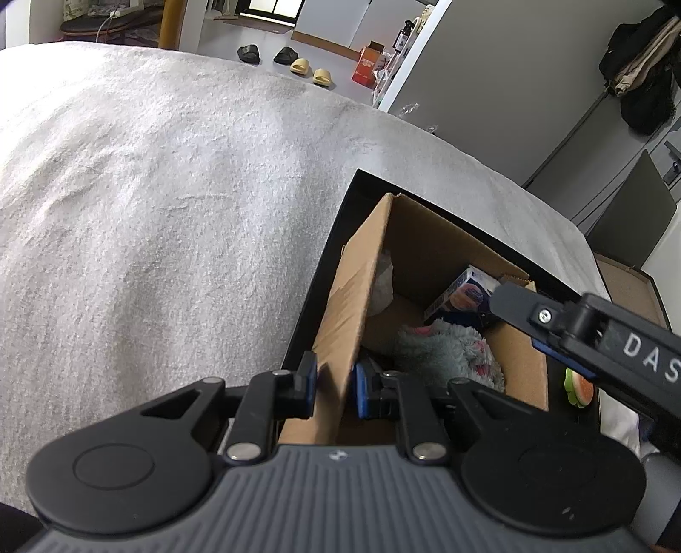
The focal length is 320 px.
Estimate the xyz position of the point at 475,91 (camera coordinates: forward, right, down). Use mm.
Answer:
(1148, 633, -872)

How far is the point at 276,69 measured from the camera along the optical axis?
1468 mm

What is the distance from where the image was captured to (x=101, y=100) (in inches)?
12.26

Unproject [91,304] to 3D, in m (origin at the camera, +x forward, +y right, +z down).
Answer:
(0.186, -0.185, 0.017)

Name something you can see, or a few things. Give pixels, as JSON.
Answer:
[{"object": "cardboard box", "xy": [345, 298]}]

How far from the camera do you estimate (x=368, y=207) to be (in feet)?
1.11

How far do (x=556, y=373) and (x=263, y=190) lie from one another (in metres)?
0.41

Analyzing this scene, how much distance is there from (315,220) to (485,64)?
133.4 centimetres

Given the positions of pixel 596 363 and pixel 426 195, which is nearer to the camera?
pixel 596 363

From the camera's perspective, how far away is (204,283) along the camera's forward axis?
23.2cm

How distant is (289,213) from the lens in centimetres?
30.3

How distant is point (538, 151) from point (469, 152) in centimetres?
40.2

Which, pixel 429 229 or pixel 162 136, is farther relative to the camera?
pixel 162 136

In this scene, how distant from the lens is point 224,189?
0.30 metres

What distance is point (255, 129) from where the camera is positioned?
373mm

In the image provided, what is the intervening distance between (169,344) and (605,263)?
93.2 centimetres

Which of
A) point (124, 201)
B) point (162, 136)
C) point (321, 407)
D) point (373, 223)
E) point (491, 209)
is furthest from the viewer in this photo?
point (491, 209)

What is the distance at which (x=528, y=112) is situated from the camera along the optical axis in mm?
1160
